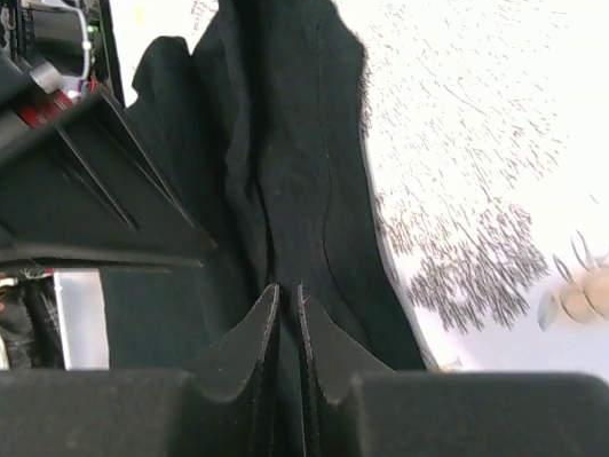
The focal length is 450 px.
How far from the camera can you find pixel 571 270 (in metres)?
0.12

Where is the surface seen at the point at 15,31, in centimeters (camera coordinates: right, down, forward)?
(-25.3, -17.2, 38.5)

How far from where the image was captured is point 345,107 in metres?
0.17

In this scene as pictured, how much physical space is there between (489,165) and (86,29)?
421 millimetres

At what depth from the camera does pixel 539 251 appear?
0.406 ft

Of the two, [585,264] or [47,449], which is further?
[585,264]

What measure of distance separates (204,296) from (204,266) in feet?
0.05

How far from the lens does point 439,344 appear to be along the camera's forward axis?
0.498 ft

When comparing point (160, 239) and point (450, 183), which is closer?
point (450, 183)

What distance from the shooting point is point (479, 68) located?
0.438ft

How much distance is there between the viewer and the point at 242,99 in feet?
0.69

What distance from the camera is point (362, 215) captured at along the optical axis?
171mm

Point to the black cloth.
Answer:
[292,128]

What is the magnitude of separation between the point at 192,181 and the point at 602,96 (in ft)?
0.59

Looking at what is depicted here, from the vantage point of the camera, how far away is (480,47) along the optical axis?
0.13 m

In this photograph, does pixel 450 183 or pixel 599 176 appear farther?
pixel 450 183

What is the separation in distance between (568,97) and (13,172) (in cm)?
17.2

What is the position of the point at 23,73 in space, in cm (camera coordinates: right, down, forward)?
(-9.9, -5.4, 15.5)
